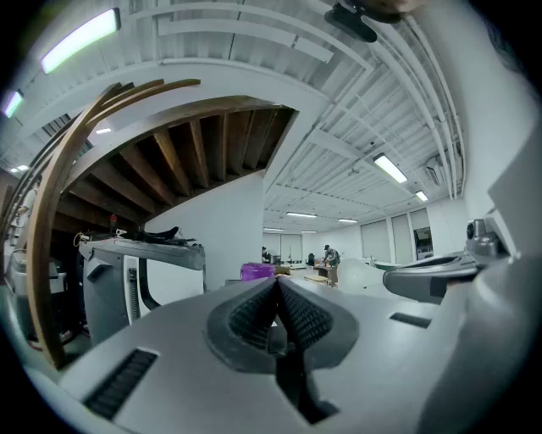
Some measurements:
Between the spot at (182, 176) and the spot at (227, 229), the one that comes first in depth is the spot at (182, 176).
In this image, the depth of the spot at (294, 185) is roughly three hundred three centimetres.
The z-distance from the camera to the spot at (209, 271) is one hundred sixty-six centimetres.
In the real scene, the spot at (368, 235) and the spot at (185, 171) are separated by six hundred fifty-seven centimetres, point to point.
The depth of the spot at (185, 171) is one hundred thirty-two centimetres.
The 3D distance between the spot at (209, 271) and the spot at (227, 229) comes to sixty-eight centimetres.
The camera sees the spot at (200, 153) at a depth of one hundred eleven centimetres.
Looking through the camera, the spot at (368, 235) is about four hundred ninety centimetres away.
